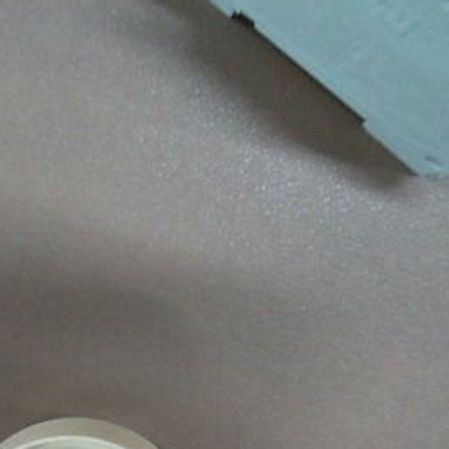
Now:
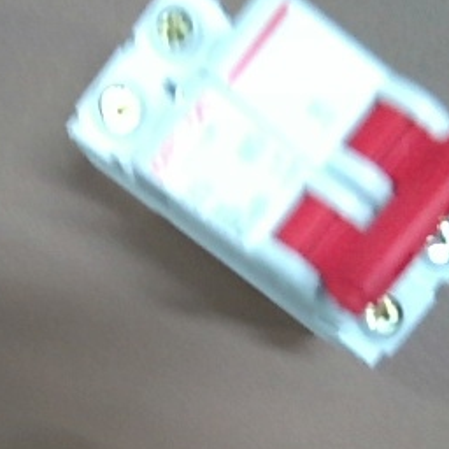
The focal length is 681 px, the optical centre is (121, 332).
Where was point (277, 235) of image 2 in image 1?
out of view
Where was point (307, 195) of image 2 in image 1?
out of view
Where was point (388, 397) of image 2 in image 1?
out of view
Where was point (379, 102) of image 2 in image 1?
out of view
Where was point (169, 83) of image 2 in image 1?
out of view
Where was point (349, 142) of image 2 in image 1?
out of view
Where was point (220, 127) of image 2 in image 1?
out of view
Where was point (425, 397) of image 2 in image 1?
out of view
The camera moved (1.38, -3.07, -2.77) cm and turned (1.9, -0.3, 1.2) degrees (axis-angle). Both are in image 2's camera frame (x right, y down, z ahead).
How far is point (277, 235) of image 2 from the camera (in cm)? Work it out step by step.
In image 1: out of view, so can't triangulate
Estimated depth ~ 10.6 cm
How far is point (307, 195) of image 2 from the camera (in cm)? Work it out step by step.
In image 1: out of view, so can't triangulate
Estimated depth ~ 10.4 cm
